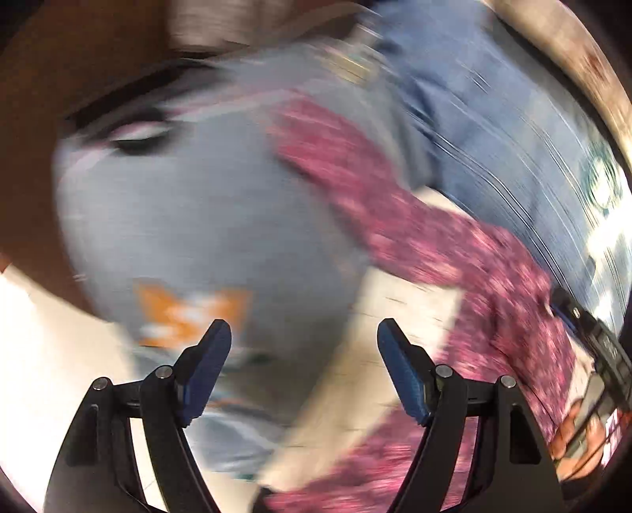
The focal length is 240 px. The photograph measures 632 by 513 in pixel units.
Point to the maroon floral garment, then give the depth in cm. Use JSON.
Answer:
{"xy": [454, 240], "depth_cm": 28.1}

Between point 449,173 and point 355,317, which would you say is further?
point 449,173

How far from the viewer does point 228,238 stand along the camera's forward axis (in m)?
0.17

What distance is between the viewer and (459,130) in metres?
0.30

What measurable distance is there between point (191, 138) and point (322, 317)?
0.613 feet

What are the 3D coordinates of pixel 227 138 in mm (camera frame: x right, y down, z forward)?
(-60, -92, 164)

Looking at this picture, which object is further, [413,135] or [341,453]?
[413,135]

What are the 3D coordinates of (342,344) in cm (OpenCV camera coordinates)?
(3.7, 8.7, 22.8)

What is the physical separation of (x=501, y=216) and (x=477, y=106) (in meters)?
0.20

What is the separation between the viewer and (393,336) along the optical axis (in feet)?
0.30

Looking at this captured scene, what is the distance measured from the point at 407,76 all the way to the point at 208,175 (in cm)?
35.9

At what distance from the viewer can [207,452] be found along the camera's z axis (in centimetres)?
14.8

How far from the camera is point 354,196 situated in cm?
23.3

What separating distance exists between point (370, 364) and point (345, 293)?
79 mm

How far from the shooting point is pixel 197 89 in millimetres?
161

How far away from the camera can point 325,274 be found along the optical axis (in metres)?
0.22

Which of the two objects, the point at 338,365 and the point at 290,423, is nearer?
the point at 290,423

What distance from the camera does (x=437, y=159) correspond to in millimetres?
346
